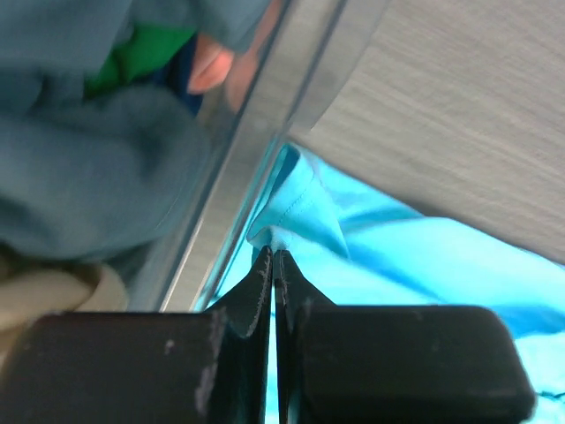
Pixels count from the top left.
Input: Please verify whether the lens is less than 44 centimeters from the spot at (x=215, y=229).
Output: yep
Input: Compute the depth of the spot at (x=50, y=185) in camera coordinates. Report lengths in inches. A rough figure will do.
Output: Close to 3 inches.
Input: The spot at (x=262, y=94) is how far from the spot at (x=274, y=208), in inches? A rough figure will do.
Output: They're about 3 inches apart.
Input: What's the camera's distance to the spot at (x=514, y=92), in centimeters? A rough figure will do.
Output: About 24 centimeters.
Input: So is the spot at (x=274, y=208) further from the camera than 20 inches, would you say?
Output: nope
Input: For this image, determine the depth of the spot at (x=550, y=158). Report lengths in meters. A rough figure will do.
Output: The camera is 0.27 meters from the spot at (x=550, y=158).
